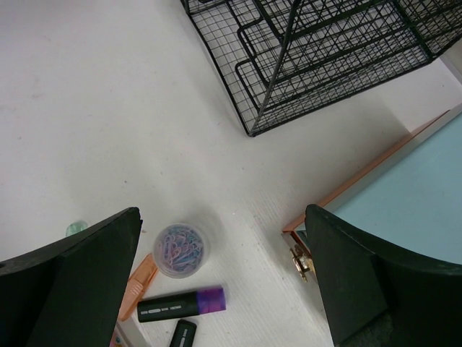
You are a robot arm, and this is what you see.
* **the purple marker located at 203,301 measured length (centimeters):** 10.4
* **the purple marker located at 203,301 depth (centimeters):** 33.3
